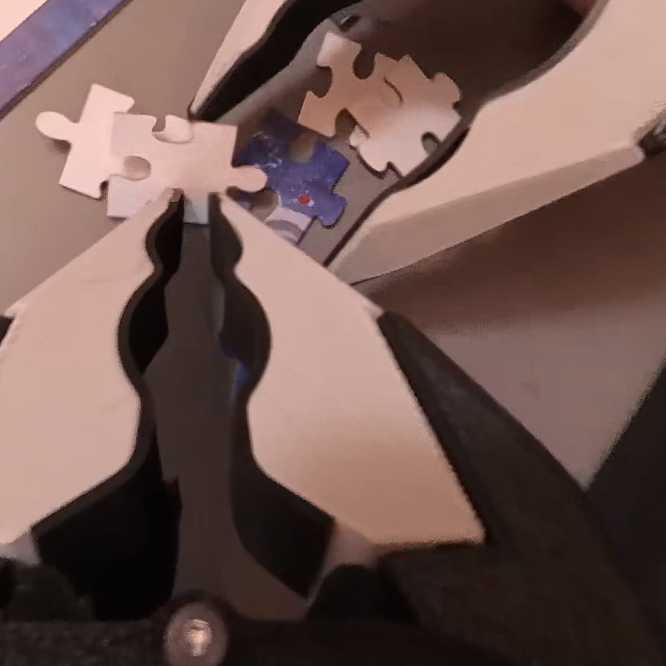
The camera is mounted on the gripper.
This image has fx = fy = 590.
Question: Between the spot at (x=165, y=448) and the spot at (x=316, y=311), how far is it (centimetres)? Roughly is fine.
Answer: ~7 centimetres

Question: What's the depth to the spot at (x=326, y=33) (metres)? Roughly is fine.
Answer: ~0.17 metres

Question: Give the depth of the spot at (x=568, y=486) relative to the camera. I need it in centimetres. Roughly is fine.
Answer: ~8 centimetres

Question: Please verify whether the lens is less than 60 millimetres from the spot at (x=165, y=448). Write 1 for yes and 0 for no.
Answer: 0

